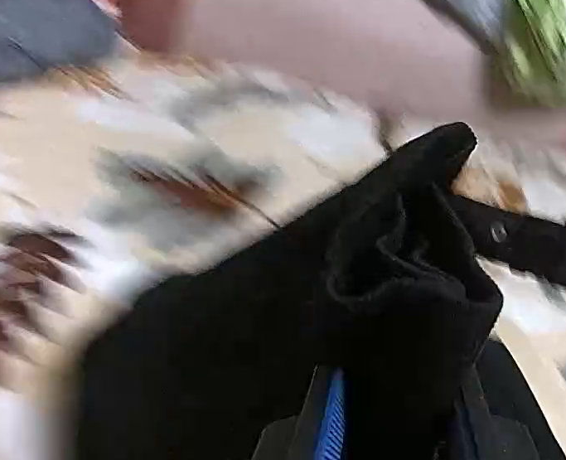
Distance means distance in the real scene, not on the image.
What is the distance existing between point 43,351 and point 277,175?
25.4 centimetres

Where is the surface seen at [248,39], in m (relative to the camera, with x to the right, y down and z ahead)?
(-0.051, -0.236, 0.606)

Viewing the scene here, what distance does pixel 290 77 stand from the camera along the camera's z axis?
2.043 ft

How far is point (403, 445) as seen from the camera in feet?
0.366

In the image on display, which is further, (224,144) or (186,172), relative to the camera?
(224,144)

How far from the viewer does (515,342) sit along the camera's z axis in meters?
0.353

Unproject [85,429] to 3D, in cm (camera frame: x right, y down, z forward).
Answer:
(-9.6, 9.0, 21.3)

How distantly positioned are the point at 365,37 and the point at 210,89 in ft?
0.757

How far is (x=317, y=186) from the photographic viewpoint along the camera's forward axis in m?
0.442

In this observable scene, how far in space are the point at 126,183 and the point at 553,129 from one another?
0.673m

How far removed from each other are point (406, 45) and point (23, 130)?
0.488 meters

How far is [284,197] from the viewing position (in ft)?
1.362

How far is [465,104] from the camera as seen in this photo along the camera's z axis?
2.253 ft

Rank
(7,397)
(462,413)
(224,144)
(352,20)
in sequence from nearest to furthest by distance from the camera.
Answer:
(462,413) < (7,397) < (224,144) < (352,20)

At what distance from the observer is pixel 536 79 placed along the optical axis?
628mm

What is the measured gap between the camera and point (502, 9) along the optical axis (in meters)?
0.607

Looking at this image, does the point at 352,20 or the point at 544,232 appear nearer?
the point at 544,232

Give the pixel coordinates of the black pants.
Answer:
(254, 335)
